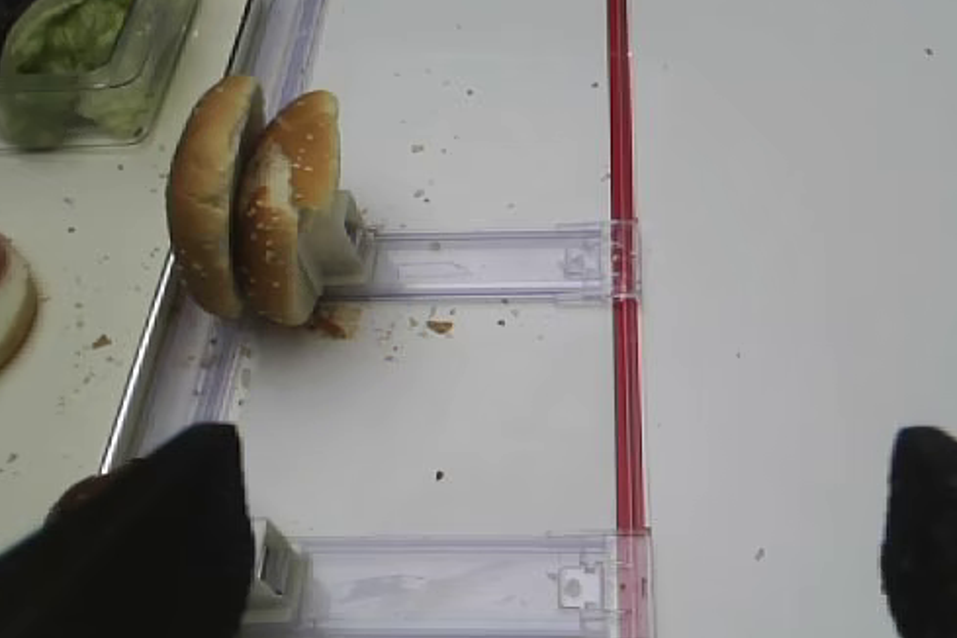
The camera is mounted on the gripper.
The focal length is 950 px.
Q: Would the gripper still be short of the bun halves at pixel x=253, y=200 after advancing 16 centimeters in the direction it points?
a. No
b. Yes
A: b
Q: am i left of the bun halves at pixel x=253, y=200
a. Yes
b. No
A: b
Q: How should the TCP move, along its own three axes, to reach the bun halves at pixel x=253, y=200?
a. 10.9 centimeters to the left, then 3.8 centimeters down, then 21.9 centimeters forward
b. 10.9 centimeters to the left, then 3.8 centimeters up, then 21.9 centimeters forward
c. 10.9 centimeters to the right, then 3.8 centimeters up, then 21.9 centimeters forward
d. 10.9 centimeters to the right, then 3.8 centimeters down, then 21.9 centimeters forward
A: a
